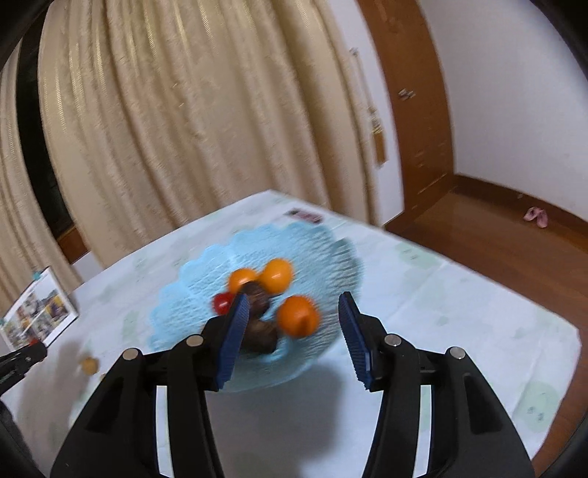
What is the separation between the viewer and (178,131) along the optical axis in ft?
2.046

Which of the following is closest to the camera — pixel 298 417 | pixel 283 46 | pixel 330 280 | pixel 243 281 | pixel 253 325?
pixel 298 417

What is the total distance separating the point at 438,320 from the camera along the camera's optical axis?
0.535 feet

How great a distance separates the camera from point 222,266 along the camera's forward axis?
283 millimetres

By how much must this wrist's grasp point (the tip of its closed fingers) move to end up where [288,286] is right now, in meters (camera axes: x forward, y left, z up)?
(0.118, 0.004, -0.014)

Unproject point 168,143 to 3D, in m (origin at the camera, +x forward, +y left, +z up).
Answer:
(0.643, 0.422, 0.333)

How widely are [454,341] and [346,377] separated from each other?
9.7 centimetres

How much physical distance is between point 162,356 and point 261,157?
2.659 feet

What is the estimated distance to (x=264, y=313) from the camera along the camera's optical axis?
221 millimetres

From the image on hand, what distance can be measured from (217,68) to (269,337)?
85.0 centimetres

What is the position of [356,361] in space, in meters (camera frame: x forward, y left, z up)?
(0.077, -0.026, -0.047)

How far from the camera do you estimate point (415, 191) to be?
149.5 centimetres

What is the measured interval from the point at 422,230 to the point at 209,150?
1543mm

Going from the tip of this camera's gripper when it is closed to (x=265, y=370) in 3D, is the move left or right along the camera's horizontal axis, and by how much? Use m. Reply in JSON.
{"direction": "left", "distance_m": 0.022}

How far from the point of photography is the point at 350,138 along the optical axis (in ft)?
2.770

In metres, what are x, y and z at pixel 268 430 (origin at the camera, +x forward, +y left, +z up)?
(0.125, 0.017, -0.143)

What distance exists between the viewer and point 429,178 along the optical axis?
155.4 centimetres

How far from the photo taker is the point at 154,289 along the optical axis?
34.1 cm

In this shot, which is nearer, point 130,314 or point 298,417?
point 298,417

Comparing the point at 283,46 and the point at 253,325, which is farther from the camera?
the point at 283,46

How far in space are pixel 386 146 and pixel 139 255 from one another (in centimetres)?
133.5

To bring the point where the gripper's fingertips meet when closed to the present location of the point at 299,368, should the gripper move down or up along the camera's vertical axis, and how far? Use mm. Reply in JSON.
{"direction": "down", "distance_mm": 40}

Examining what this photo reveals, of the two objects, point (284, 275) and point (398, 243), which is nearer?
point (284, 275)

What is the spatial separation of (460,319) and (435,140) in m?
1.923

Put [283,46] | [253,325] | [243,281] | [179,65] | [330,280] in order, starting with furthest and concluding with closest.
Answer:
1. [283,46]
2. [179,65]
3. [243,281]
4. [330,280]
5. [253,325]

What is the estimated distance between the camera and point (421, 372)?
6.0cm

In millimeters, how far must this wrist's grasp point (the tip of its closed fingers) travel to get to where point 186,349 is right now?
72
